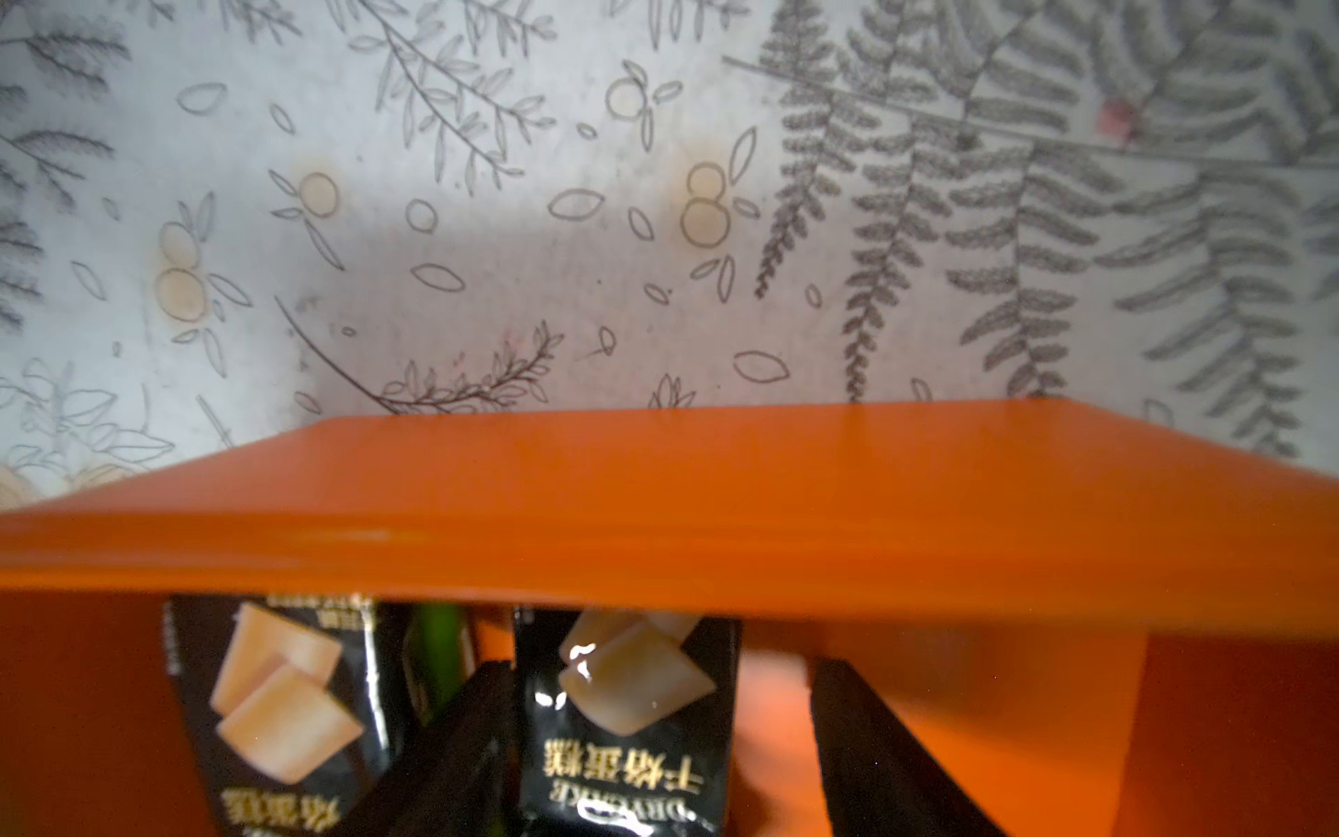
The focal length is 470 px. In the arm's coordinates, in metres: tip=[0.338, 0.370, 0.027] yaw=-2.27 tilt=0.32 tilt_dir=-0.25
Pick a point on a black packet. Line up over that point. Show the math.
Black packet: pixel (630, 731)
Going straight down, the gripper lands at: (665, 685)
Error right in the picture ≈ -0.006 m
Error up in the picture ≈ -0.002 m
Picture right, in the arm's axes = (cos(yaw), sin(yaw)) = (cos(-2.27), sin(-2.27)) = (-0.644, -0.765)
Picture up, in the arm's axes = (-sin(yaw), cos(yaw)) = (0.765, -0.644)
Move = error right × picture right + error up × picture up = -0.006 × (-0.644, -0.765) + (-0.002) × (0.765, -0.644) = (0.002, 0.006) m
Goal = tip + move = (0.338, 0.370) + (0.002, 0.006) = (0.340, 0.376) m
Distance to move = √(0.002² + 0.006²) = 0.006 m
Lined up before moving (within 0.02 m)? 0.006 < 0.02, so yes
